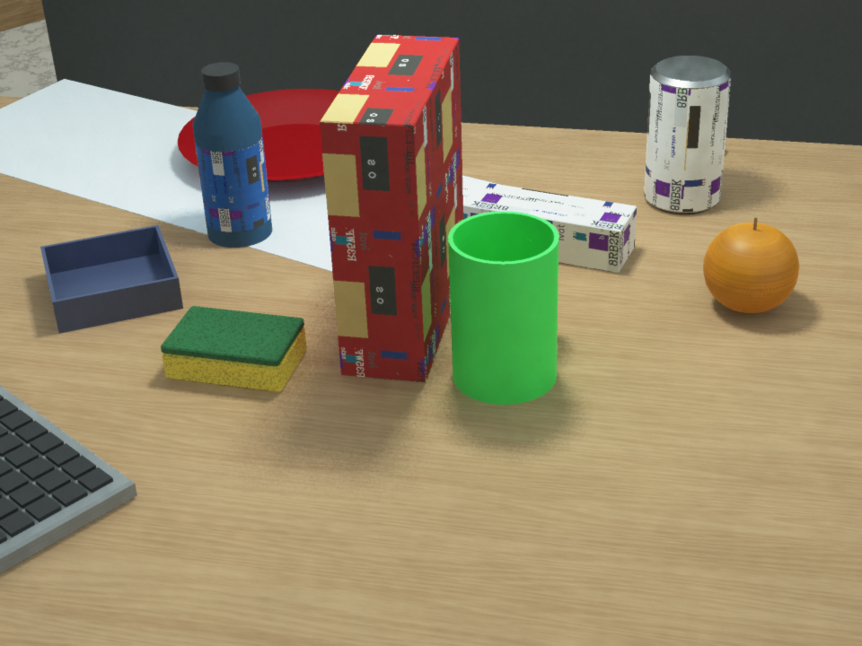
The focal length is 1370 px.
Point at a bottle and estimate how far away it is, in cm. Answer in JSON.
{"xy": [231, 161], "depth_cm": 111.2}
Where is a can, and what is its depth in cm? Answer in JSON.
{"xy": [686, 134], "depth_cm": 113.4}
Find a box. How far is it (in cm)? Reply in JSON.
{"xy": [394, 203], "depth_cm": 90.2}
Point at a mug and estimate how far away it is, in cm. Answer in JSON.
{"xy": [504, 306], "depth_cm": 90.7}
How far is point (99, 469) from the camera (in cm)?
87.6
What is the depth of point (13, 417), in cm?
92.8
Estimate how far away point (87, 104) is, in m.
1.431
